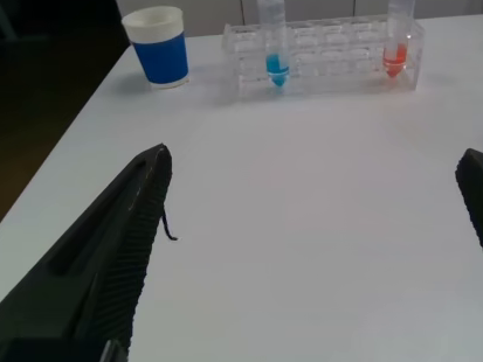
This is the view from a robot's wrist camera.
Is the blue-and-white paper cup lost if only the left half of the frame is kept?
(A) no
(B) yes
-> A
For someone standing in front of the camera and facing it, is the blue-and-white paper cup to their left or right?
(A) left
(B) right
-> B
